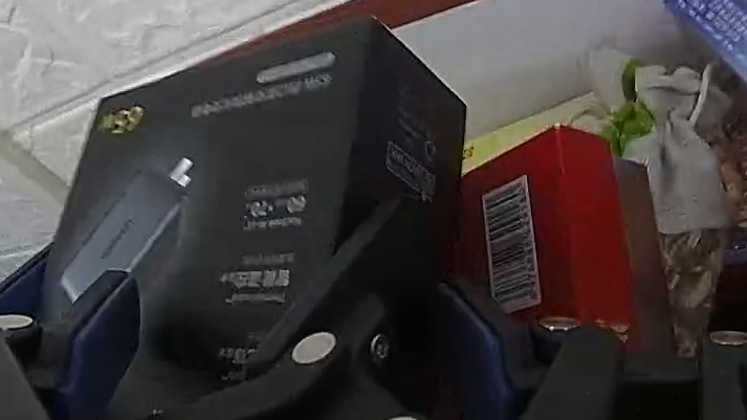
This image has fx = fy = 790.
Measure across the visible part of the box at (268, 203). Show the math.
True span ≈ 9.7 cm
Opposite edges: (45, 284), (463, 134)
Apparent span = √((463 - 45)² + (284 - 134)²) = 444 px
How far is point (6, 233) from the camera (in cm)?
58.0
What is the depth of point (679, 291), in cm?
17.3
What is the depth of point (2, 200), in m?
0.530
